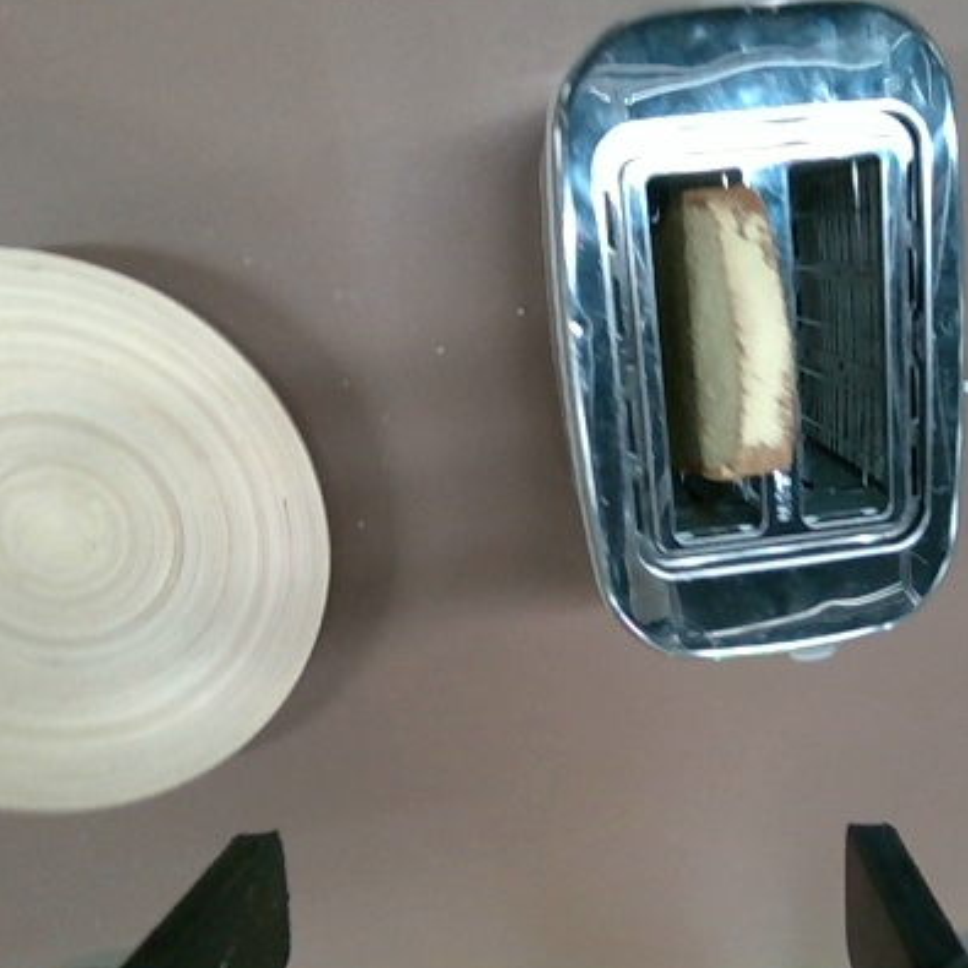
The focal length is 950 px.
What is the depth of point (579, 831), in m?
0.61
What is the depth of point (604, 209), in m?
0.34
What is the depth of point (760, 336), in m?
0.32
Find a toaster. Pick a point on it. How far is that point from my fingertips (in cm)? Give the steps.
Where the fingertips would meet: pixel (567, 844), depth ≈ 16.4 cm
Toaster: pixel (937, 275), depth ≈ 36.2 cm
Ahead = object depth - fingertip depth = 36.2 - 16.4 = 19.8 cm
Right of the fingertips ≈ 12.8 cm
Down from the fingertips ≈ -14.5 cm
Distance = √(ahead² + right² + down²) = √(19.8² + 12.8² + (-14.5)²) = 27.7 cm
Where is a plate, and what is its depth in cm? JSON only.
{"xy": [52, 523], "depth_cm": 49.7}
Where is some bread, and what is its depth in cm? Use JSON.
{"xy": [726, 332], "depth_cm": 32.3}
